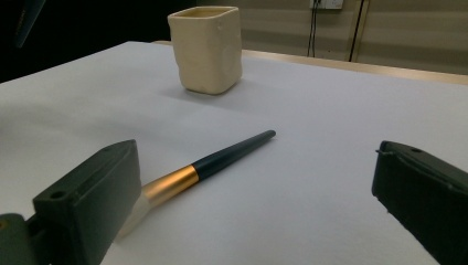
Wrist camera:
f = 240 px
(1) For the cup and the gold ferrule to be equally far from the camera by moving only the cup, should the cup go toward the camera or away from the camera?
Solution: toward the camera
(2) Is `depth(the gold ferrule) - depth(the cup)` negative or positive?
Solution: negative
